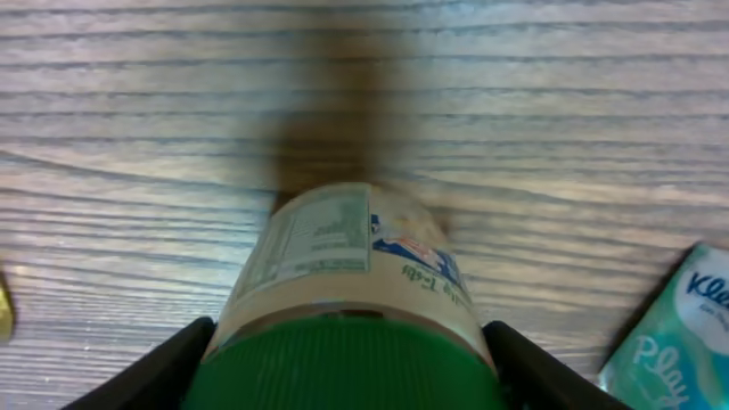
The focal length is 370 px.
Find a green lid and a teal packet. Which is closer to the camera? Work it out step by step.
Green lid: pixel (347, 362), depth ≈ 5.9 cm
Teal packet: pixel (664, 371), depth ≈ 12.9 cm
Depths: 5.9 < 12.9
Answer: green lid
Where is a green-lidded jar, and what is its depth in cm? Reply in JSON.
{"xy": [347, 334], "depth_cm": 6.3}
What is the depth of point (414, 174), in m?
0.124
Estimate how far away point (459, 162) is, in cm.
12.2
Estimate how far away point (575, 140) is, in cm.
12.0
